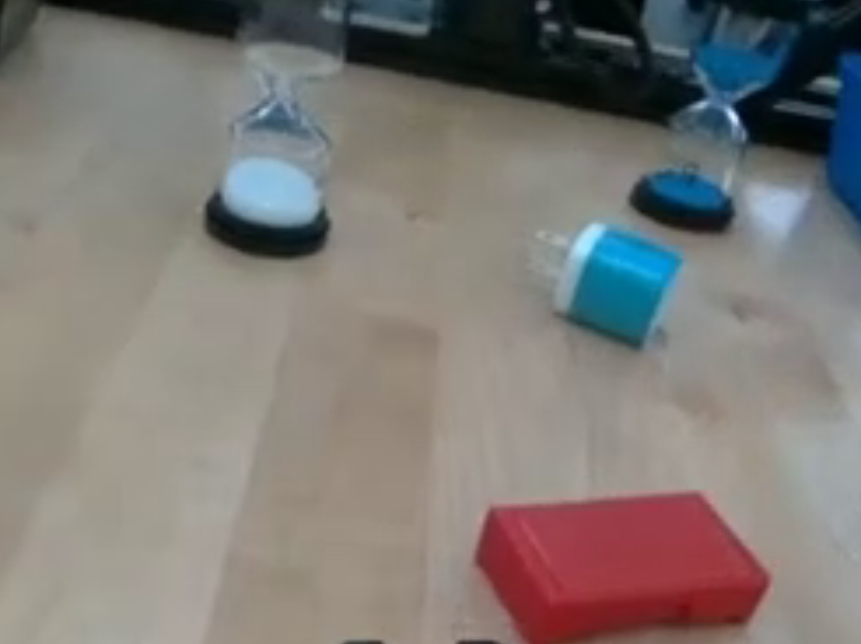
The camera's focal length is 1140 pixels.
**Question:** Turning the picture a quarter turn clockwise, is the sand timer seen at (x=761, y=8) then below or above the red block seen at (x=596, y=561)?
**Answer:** below

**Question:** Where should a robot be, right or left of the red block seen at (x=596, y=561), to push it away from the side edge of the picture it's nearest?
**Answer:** right

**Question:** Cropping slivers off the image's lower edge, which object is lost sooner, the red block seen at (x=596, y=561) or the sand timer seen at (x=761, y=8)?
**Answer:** the red block

